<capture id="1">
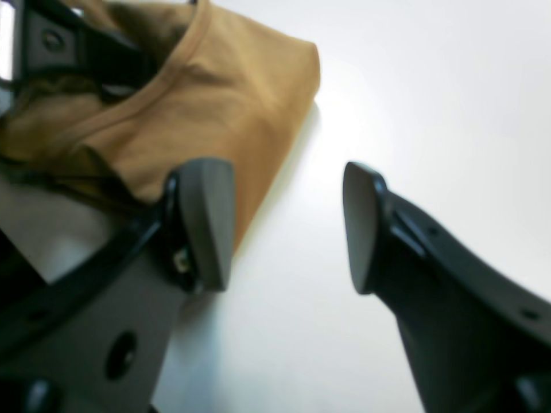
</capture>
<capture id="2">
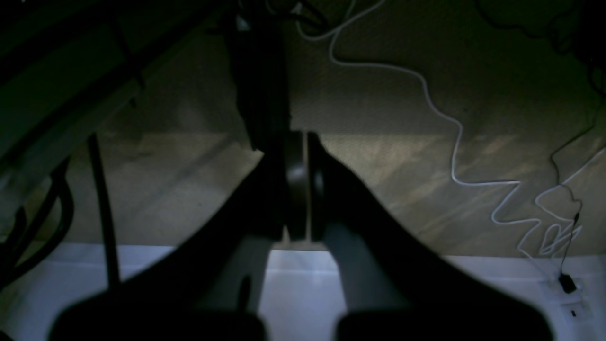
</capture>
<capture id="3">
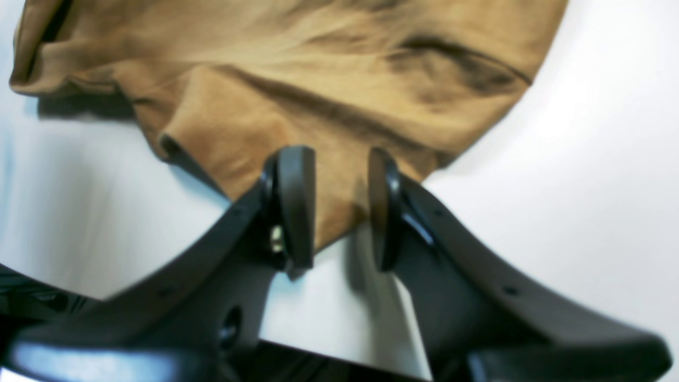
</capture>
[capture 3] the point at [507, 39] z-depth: 105 mm
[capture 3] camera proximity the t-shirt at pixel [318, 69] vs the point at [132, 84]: The t-shirt at pixel [318, 69]
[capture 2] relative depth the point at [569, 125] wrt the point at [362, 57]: 111 mm
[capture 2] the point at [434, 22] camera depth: 526 mm
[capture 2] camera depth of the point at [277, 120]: 661 mm
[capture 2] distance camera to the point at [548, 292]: 1079 mm
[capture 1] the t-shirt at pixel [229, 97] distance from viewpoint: 175 mm
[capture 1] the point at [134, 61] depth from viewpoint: 198 mm
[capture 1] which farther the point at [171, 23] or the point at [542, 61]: The point at [542, 61]
